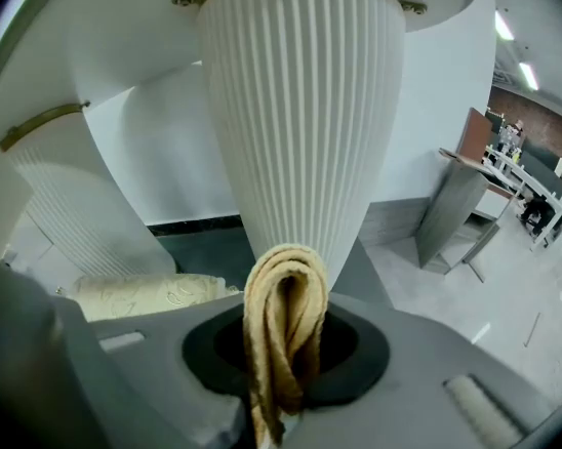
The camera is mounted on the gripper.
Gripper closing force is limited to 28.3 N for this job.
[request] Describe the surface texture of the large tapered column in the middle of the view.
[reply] It has vertical ridges running along its length.
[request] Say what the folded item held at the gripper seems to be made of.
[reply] It seems to be made of fabric, like a towel or cloth.
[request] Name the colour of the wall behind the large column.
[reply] The wall is white.
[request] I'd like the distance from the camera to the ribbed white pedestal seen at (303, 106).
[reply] 10.7 centimeters
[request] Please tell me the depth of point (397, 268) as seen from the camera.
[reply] 86.1 centimeters
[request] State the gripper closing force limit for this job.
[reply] The gripper closing force limit is 28.3 N.
